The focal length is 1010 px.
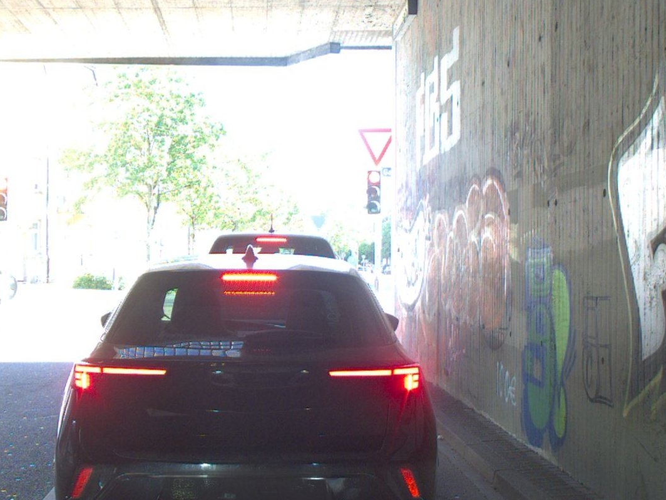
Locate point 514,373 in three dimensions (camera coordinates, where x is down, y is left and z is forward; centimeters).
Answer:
(100, -154, 861)

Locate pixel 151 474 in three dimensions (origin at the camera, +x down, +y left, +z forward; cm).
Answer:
(92, 78, 431)

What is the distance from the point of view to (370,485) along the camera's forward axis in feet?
14.5

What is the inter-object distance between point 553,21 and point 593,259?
1858 millimetres

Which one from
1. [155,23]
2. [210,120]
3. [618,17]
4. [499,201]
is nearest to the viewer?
[618,17]

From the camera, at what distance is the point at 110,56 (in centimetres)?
1716

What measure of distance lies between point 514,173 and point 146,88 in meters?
47.7

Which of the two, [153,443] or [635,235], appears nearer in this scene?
[153,443]

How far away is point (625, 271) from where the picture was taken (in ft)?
20.2

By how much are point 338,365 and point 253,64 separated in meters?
13.8

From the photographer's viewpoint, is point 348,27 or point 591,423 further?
point 348,27

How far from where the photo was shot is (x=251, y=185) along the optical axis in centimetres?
7738

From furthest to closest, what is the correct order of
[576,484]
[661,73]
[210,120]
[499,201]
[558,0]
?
1. [210,120]
2. [499,201]
3. [558,0]
4. [576,484]
5. [661,73]

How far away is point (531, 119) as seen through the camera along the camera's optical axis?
8.23 metres

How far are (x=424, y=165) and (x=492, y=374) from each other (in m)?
4.39

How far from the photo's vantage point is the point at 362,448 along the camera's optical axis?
14.2ft

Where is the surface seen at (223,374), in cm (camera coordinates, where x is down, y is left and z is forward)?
(50, 46, 421)

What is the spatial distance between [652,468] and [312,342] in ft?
7.78

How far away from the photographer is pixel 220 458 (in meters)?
4.17

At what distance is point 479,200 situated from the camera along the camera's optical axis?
10.1 meters

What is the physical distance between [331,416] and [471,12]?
691 centimetres

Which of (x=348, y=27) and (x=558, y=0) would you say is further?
(x=348, y=27)

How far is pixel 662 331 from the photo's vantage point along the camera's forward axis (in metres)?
5.57
